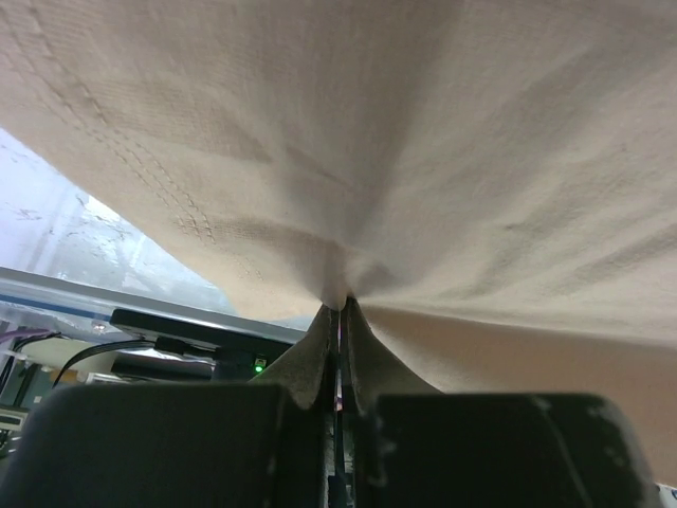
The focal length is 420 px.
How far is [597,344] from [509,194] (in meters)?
0.09

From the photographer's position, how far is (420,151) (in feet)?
0.21

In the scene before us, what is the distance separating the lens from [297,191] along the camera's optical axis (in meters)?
0.08

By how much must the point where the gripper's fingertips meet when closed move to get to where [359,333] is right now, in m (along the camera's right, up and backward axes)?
(0.005, -0.002, 0.043)

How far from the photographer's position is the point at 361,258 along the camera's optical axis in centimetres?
10.5

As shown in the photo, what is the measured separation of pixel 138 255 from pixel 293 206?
0.275 feet

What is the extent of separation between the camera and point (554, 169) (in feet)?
0.21

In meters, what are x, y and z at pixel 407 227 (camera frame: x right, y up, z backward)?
(0.013, 0.006, -0.087)

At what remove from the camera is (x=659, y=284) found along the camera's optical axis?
8.9 centimetres

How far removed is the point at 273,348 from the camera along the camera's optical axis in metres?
0.28

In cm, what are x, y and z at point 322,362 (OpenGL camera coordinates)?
(-0.5, -2.2, -8.7)

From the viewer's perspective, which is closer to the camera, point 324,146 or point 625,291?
point 324,146

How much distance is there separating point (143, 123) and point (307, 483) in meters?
0.06

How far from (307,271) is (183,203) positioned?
3.8 cm

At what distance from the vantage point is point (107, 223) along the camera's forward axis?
0.388ft

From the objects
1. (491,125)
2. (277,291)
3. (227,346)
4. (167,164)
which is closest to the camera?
(491,125)

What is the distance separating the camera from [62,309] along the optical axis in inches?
11.61

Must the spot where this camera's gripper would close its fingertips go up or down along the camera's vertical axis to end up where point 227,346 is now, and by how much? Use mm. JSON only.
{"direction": "down", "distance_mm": 42}

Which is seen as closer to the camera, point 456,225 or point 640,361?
point 456,225

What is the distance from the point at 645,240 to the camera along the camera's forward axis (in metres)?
0.07

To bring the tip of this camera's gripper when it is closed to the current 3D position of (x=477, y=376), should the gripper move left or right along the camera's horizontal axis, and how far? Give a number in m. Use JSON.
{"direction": "right", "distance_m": 0.046}

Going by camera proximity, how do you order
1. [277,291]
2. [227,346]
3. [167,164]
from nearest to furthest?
[167,164]
[277,291]
[227,346]

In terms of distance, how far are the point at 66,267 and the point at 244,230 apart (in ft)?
0.42

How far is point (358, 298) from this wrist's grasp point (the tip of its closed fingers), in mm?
18

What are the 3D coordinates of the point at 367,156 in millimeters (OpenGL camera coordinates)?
(4, 16, -68)

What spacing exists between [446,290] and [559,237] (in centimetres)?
4.1
